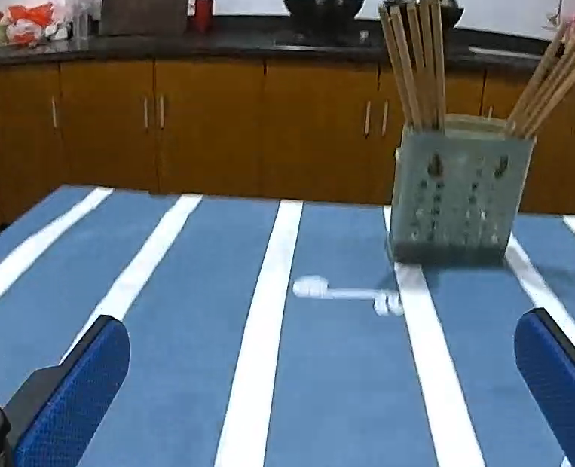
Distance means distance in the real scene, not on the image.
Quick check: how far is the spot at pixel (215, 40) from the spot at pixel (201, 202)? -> Around 122.3 centimeters, point to point.
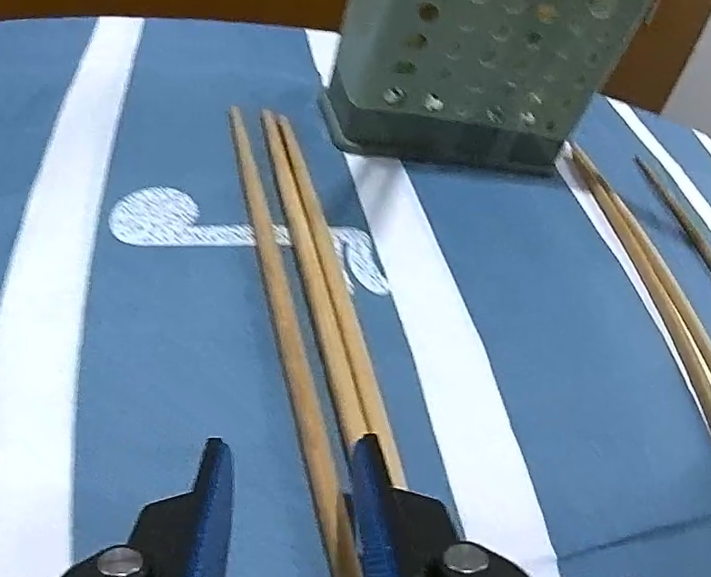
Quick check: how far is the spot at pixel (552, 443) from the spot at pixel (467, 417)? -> Around 3.2 centimeters, point to point.
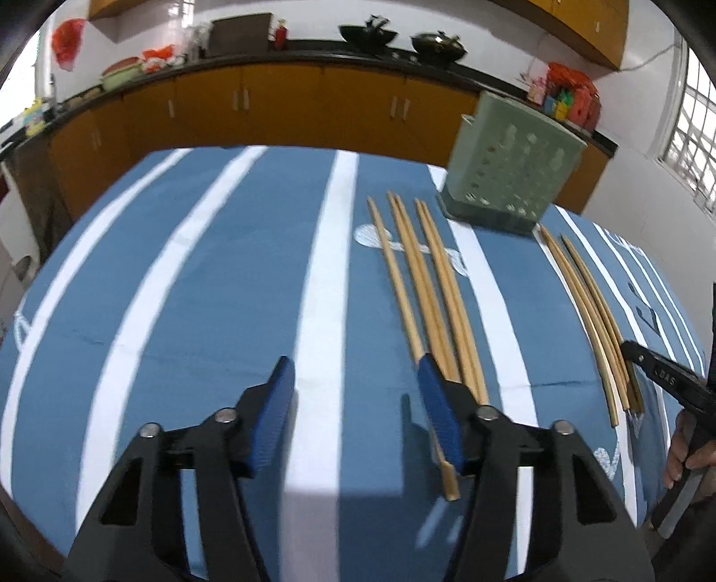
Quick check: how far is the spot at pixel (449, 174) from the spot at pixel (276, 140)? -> Around 123.2 centimeters, point to point.
